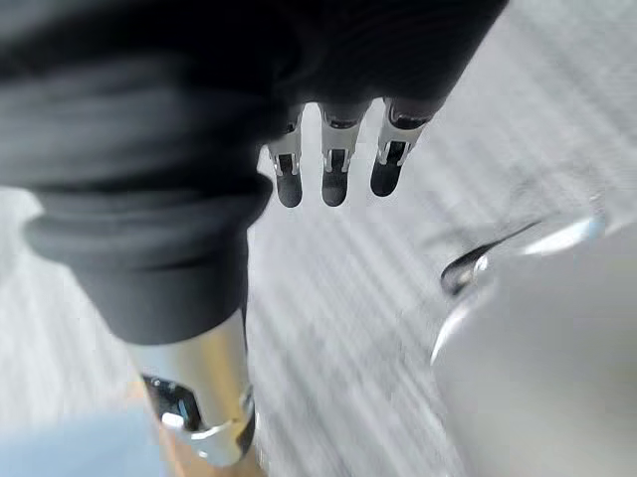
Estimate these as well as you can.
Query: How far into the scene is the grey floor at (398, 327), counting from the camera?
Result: around 54.9 cm
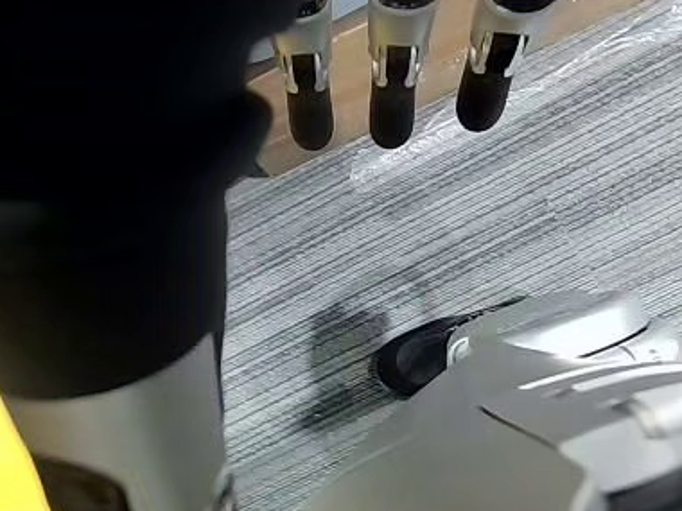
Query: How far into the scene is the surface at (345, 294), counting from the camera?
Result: around 55.4 cm
